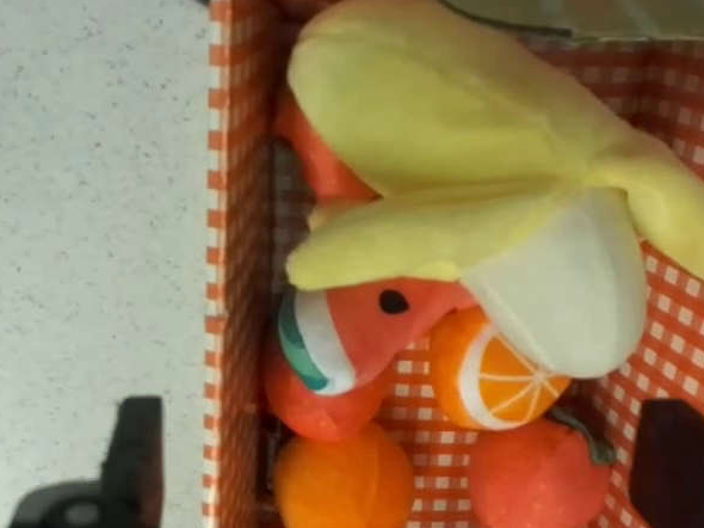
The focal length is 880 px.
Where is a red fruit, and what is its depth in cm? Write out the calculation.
Location: (537, 470)
Opposite edges: (472, 498), (607, 464)
Size in pixels = √((607 − 472)² + (498 − 464)²) = 139 px
True size ≈ 5.1 cm
Distance = focal length × true size / size in pixels = 880 × 5.1 / 139 = 32.3 cm
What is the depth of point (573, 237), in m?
0.21
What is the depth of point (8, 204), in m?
0.34
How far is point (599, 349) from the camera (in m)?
0.23
